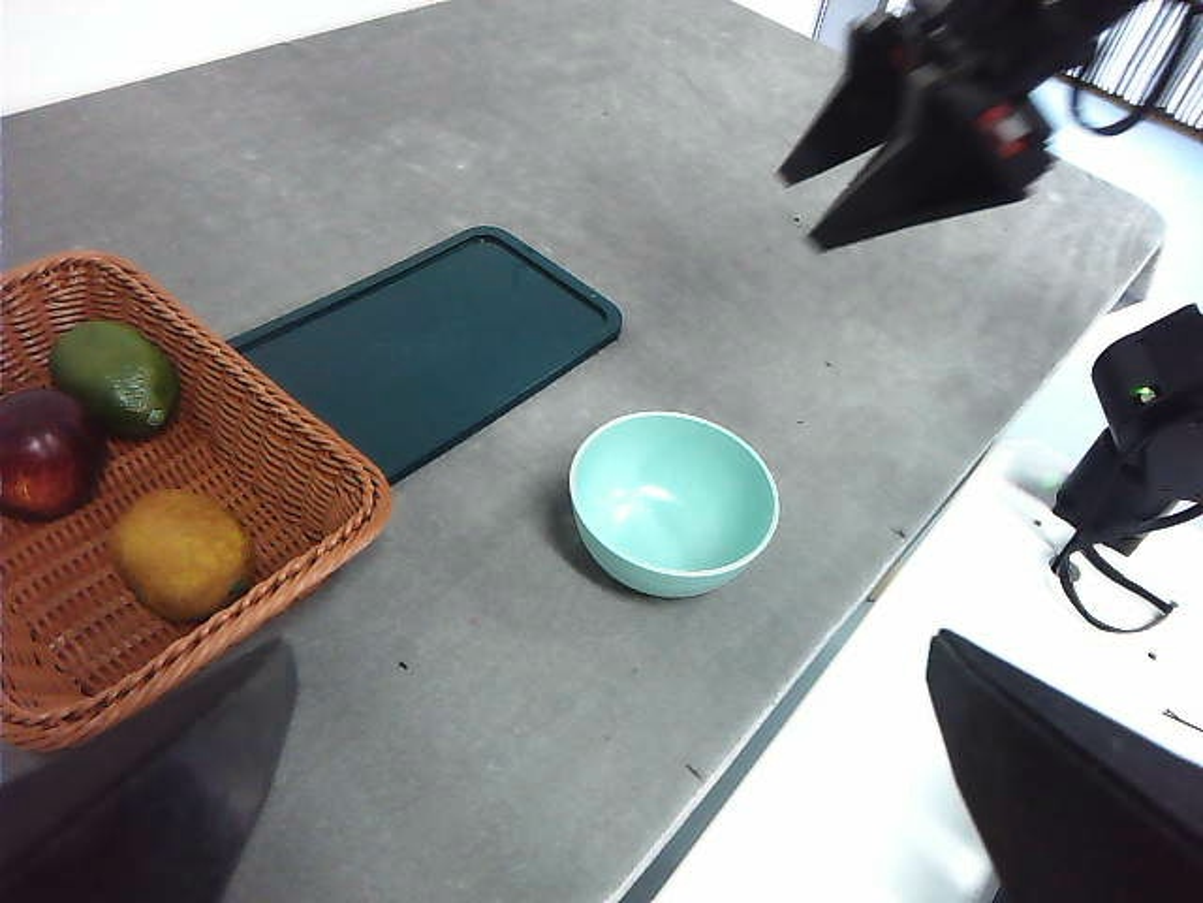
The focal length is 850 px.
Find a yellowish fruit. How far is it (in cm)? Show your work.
Position in the image: (117, 379)
Opposite edges: (68, 331), (168, 420)
Apparent size = √((168 - 68)² + (420 - 331)²) = 134 px
Actual size ≈ 7.4 cm
Depth = focal length · actual size / apparent size = 850 · 7.4 / 134 = 46.9 cm
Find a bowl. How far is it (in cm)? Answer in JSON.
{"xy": [671, 499], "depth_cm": 53.4}
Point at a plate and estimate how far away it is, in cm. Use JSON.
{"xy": [433, 337], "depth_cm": 61.2}
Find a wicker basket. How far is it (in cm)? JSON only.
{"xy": [282, 441], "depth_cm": 47.0}
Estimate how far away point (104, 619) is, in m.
0.429
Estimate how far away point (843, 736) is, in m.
0.459
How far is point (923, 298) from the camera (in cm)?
73.7
